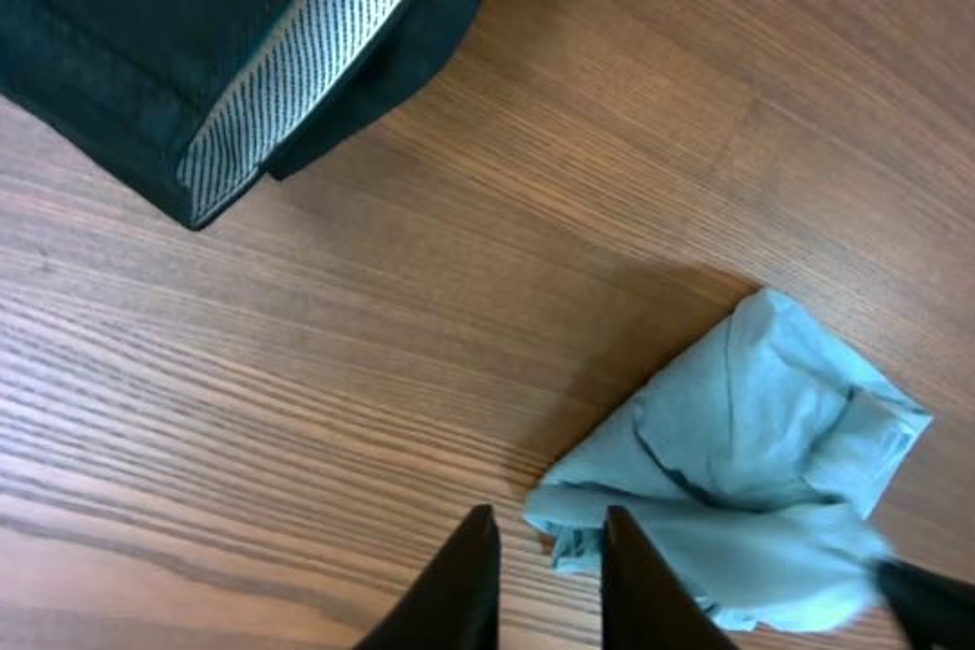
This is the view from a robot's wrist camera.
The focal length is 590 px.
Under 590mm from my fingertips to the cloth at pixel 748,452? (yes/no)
yes
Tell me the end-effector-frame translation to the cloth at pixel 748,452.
right by 101mm; down by 122mm; forward by 177mm
